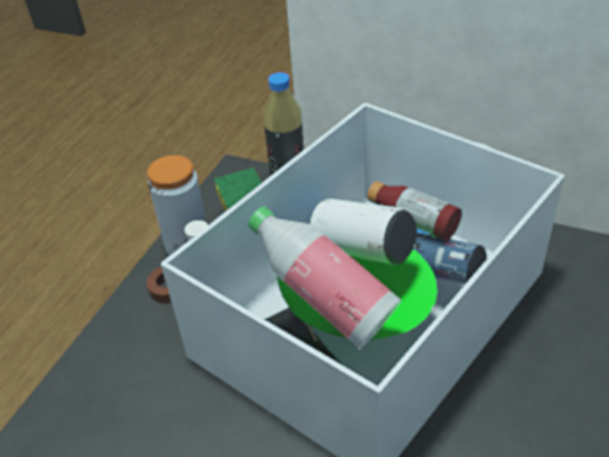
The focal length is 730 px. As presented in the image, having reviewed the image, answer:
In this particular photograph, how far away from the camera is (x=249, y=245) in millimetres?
945

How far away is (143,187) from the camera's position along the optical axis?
260.7cm

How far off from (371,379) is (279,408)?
12.4cm

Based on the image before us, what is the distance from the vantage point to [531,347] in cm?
91.5

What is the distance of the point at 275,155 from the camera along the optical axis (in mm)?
1144

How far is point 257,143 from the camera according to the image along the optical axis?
2765 mm

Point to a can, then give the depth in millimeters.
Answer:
(366,230), 848 millimeters

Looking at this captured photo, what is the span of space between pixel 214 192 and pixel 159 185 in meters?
0.211

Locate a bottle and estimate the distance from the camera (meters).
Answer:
[282, 124], 1.102 meters

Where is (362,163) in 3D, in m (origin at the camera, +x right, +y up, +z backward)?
(0.088, 0.097, -1.104)

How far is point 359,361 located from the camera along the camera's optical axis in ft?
2.989

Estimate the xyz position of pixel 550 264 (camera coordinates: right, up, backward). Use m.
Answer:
(0.346, -0.050, -1.023)

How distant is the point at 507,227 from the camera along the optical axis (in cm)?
99.9

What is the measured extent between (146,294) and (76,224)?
1552 mm

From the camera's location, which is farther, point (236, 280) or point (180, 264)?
point (236, 280)

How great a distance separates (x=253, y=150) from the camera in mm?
2731

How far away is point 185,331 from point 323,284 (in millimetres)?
218
